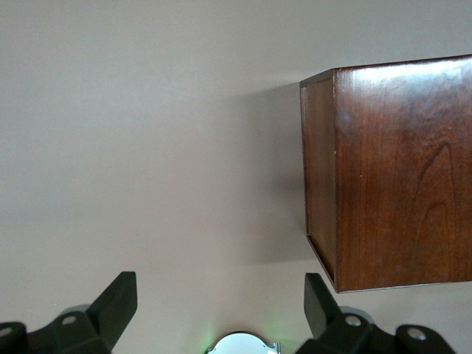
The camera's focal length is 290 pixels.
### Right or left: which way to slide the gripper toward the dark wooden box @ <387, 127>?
Right

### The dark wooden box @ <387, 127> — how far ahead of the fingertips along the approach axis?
9.8 inches

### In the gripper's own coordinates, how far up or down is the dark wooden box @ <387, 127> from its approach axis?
Up 4.6 inches

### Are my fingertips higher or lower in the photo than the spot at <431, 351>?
Higher

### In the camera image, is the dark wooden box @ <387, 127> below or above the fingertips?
Above

